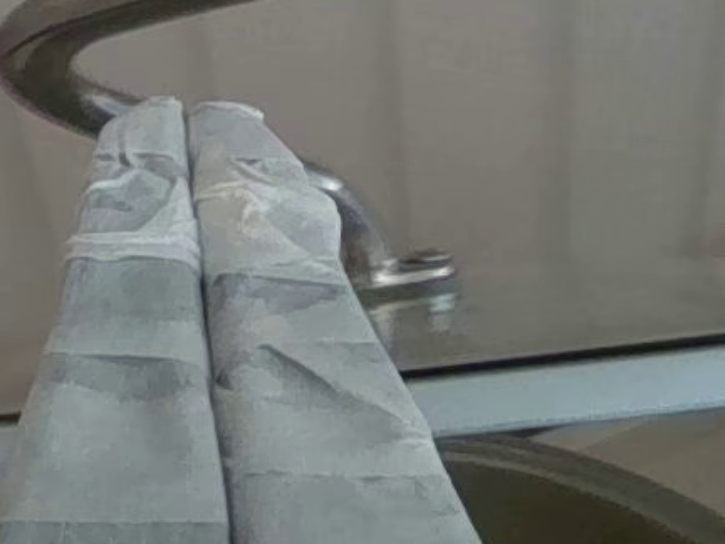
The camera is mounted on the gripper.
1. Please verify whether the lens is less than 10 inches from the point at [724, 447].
No.
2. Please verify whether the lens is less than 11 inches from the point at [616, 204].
No.
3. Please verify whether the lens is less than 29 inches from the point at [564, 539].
Yes.
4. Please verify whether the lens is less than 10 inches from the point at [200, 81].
No.
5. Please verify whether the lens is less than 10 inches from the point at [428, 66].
No.
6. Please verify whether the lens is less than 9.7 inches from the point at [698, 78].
No.
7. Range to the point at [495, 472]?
16.2 inches.
